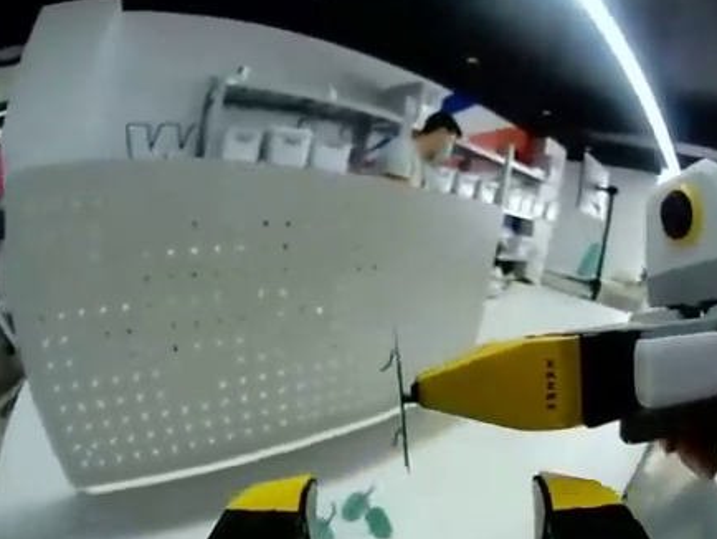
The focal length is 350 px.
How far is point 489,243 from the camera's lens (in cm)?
60.4

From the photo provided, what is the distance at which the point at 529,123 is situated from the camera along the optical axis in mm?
4179

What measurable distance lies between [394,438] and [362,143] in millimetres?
2949

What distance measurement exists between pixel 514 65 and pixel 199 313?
3.76 metres

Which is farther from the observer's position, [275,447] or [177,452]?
[275,447]

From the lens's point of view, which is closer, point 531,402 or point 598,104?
point 531,402

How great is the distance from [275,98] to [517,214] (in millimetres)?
3284

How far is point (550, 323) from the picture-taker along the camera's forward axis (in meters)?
1.18

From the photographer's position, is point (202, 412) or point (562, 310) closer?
point (202, 412)

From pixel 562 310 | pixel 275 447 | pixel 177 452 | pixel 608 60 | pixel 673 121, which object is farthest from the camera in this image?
pixel 673 121

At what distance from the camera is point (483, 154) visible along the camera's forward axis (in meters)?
3.38

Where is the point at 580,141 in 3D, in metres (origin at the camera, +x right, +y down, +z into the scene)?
(3.174, -2.048, 4.239)

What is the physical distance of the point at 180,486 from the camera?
1.116 feet

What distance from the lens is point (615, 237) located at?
4.22 metres

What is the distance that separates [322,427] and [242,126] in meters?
2.55

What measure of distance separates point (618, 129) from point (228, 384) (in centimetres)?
520.9

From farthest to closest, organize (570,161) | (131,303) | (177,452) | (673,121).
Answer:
(570,161) > (673,121) > (177,452) > (131,303)

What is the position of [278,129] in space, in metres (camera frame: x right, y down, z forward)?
(-0.545, -0.910, 2.134)

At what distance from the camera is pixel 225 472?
38.3cm

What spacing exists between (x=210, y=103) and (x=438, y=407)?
292.0 centimetres

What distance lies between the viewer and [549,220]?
4.61m

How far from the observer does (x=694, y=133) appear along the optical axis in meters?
2.56

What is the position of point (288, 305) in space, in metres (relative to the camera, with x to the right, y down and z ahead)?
(-0.083, 0.040, 0.406)
